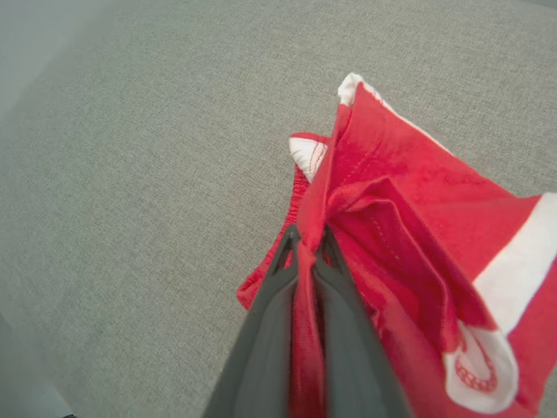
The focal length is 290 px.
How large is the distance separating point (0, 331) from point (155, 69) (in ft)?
0.95

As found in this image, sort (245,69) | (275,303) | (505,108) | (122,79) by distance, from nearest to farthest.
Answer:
1. (275,303)
2. (505,108)
3. (245,69)
4. (122,79)

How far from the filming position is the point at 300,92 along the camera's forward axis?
0.755 feet

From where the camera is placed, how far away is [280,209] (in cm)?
20.0

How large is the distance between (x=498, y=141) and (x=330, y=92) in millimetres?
122

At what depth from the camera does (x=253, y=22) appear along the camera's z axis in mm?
280

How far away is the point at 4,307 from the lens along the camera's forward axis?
268 mm

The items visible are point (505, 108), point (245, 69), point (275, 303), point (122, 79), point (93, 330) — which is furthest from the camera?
point (122, 79)

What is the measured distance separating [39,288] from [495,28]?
44.1cm

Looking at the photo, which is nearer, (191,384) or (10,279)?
(191,384)

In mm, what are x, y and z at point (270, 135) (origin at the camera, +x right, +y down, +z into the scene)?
(-5, -57, 223)

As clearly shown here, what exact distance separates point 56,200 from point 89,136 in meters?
0.07

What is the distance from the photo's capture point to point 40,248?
267 millimetres

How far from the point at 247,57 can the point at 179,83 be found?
0.07 m

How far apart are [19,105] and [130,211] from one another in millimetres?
272

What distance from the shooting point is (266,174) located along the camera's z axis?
0.21 m

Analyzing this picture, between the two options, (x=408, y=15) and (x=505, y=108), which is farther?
(x=408, y=15)

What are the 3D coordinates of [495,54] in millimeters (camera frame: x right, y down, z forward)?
(165, -118, 202)

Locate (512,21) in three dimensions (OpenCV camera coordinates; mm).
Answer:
(192, -155, 215)

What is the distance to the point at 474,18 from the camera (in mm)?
223

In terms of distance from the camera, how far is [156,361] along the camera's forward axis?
0.652ft

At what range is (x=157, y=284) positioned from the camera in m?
0.21

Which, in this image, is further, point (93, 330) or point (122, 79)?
point (122, 79)
